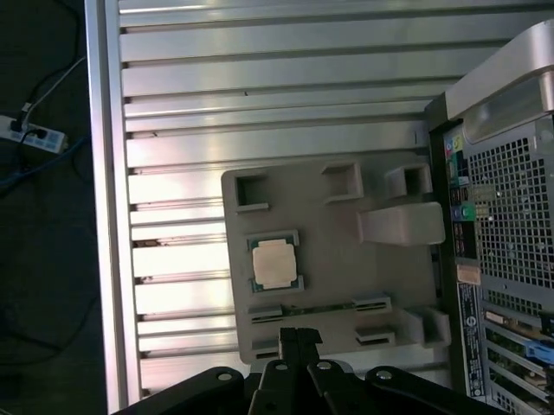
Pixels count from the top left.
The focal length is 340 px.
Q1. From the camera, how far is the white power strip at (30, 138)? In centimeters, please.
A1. ~114.3 cm

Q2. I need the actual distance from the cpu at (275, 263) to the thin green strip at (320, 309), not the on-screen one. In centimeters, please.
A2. ~7.0 cm

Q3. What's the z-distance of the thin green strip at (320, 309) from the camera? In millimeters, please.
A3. ~359 mm

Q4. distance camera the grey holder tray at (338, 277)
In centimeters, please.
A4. ~36.6 cm

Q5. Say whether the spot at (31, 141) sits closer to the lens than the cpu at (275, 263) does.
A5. no

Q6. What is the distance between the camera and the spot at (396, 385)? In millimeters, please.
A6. ~102 mm

